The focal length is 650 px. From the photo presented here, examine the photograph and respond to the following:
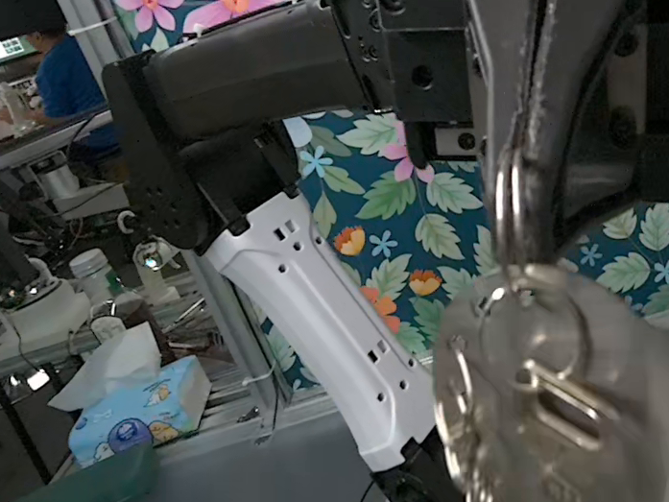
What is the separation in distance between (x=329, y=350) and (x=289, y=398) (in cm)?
42.6

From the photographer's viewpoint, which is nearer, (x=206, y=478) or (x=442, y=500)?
(x=442, y=500)

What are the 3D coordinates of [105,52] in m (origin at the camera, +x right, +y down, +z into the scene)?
(-0.220, -0.194, 0.739)

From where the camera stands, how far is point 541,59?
12.2cm

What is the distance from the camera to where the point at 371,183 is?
78.5 centimetres

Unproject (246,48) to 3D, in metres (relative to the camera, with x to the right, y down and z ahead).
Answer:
(-0.042, -0.100, 0.357)

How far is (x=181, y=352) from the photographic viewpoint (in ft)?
3.460

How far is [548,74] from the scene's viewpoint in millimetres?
119

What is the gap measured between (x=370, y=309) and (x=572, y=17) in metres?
0.382

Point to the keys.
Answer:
(497,468)

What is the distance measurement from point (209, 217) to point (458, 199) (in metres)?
0.375

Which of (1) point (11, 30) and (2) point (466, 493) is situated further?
(1) point (11, 30)

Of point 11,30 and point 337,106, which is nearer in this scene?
point 337,106

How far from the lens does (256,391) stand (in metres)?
0.888

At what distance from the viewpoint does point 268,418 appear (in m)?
0.879

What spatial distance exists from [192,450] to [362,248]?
307 mm

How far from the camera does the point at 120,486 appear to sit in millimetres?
866

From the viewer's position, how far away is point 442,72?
18.0 cm
